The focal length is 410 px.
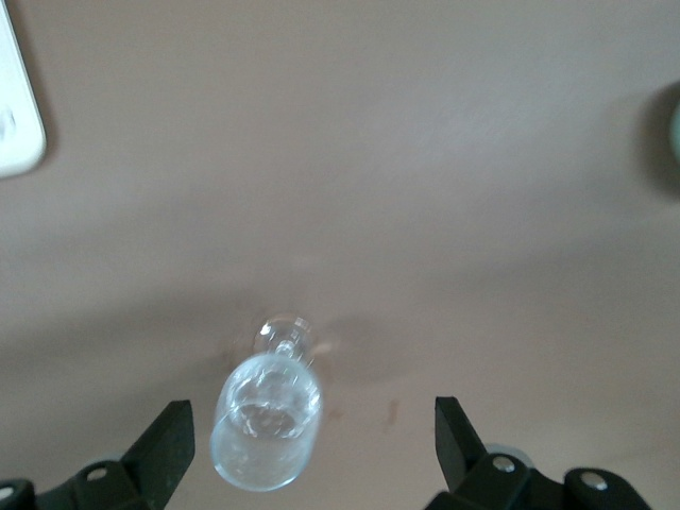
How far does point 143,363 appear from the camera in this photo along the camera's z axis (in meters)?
0.45

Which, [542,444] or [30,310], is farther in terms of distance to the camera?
[542,444]

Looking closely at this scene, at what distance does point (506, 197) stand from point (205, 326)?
0.36 metres

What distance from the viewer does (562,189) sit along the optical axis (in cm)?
44.9

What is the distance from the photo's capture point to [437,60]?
1.405 feet

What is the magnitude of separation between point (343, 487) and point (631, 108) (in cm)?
53.3

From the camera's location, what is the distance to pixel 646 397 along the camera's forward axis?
48.2cm

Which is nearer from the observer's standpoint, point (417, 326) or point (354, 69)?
point (354, 69)

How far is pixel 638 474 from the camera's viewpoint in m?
0.49

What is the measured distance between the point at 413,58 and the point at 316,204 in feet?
0.60

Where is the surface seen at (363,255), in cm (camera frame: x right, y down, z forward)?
(2.3, -0.1, 44.7)

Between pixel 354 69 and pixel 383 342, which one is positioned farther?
pixel 383 342

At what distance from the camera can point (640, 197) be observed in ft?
1.49

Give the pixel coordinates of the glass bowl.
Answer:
(267, 423)

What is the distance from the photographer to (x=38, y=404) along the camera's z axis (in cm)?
44.8

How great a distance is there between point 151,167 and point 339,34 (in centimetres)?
23.8

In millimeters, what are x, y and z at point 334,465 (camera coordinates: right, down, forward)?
(-10, 242, 473)

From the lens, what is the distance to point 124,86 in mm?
416
